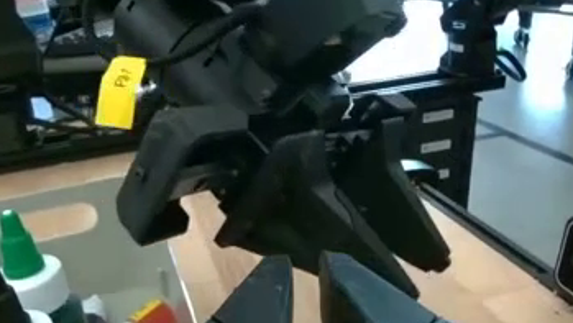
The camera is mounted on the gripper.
true distance point (501, 195) to point (176, 71) = 209.9 centimeters
measured depth of point (140, 236) = 18.8 centimeters
point (452, 300) camera range = 32.4 centimeters
depth to point (560, 66) = 401.4 centimeters
point (176, 71) camera depth = 25.3 centimeters
more distant of point (38, 145) / point (490, 168) = point (490, 168)
point (501, 195) distance from viewpoint = 214.4 centimeters
